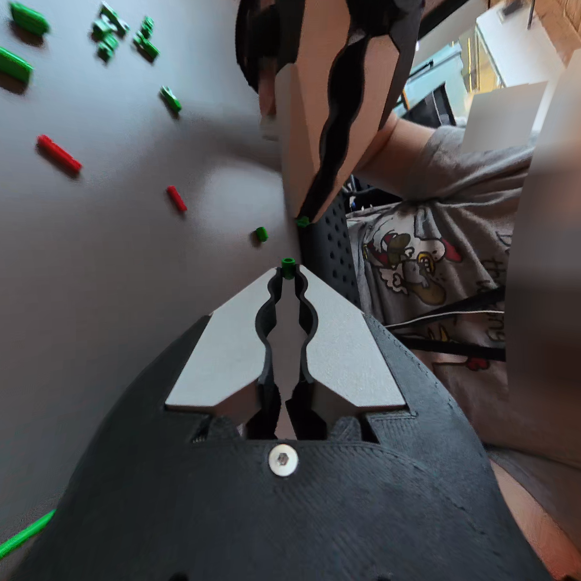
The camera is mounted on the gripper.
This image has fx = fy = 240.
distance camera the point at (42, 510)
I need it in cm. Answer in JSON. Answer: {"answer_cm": 8.0}
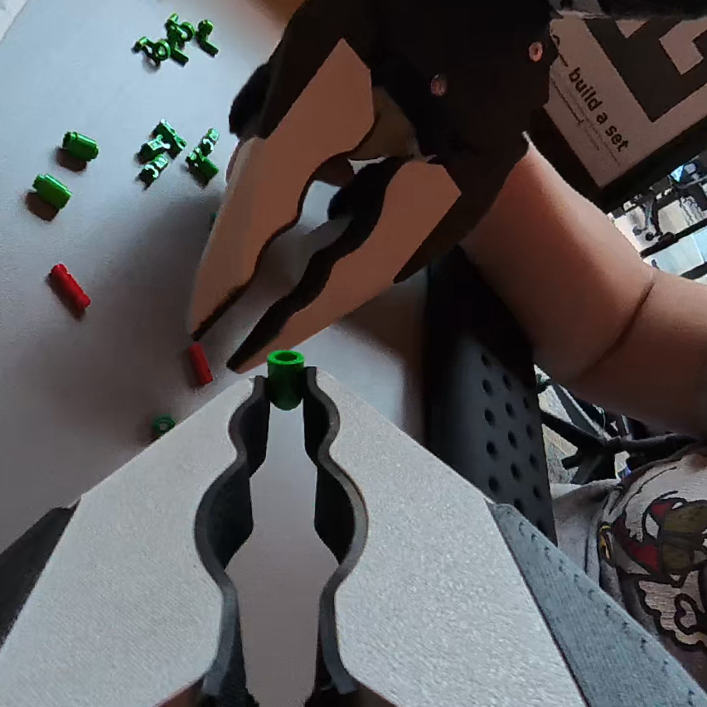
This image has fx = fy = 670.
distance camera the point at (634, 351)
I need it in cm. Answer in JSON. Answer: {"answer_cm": 44.7}
